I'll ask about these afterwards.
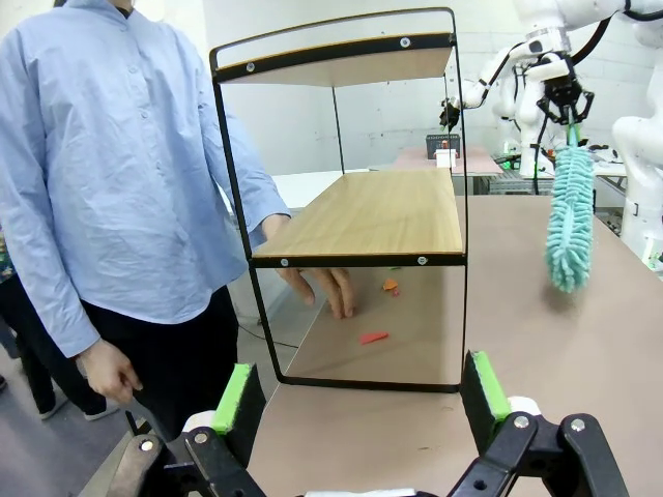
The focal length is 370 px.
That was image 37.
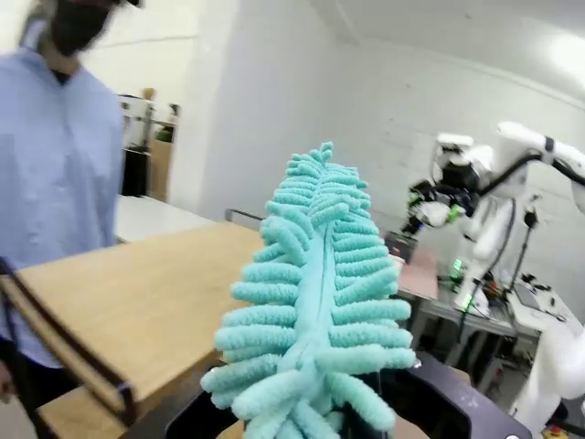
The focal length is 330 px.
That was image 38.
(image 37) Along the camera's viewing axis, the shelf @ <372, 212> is 43.5 cm out.
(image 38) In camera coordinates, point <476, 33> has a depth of 195.6 cm.
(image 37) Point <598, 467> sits 6.9 cm from the camera.
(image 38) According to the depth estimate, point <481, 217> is 220.6 cm from the camera.
